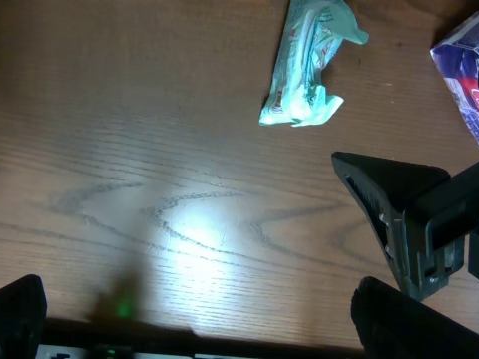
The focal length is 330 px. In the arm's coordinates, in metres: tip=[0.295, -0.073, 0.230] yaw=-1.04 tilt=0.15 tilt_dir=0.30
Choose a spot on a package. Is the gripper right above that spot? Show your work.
Package: pixel (477, 45)
Where the gripper would land: (188, 140)
Error right in the picture: about 0.229 m
Error up in the picture: about 0.088 m
Picture right, in the arm's axes = (cos(yaw), sin(yaw)) = (cos(-1.04), sin(-1.04)) = (0.506, -0.862)
Picture up, in the arm's axes = (-sin(yaw), cos(yaw)) = (0.862, 0.506)
Move = error right * picture right + error up * picture up = 0.229 * (0.506, -0.862) + 0.088 * (0.862, 0.506) = (0.192, -0.153) m
Goal = tip + move = (0.295, -0.073) + (0.192, -0.153) = (0.487, -0.226) m
Length of the move = sqrt(0.192^2 + (-0.153)^2) = 0.246 m
Lined up (within 0.02 m)? 0.246 >= 0.02, so no
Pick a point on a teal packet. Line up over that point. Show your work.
Teal packet: pixel (321, 20)
Where the gripper would land: (188, 140)
Error right in the picture: about 0.102 m
Error up in the picture: about 0.104 m
Picture right, in the arm's axes = (cos(yaw), sin(yaw)) = (cos(-1.04), sin(-1.04)) = (0.506, -0.862)
Picture up, in the arm's axes = (-sin(yaw), cos(yaw)) = (0.862, 0.506)
Move = error right * picture right + error up * picture up = 0.102 * (0.506, -0.862) + 0.104 * (0.862, 0.506) = (0.141, -0.035) m
Goal = tip + move = (0.295, -0.073) + (0.141, -0.035) = (0.436, -0.108) m
Length of the move = sqrt(0.141^2 + (-0.035)^2) = 0.145 m
Lined up before the move (within 0.02 m)? 0.145 >= 0.02, so no
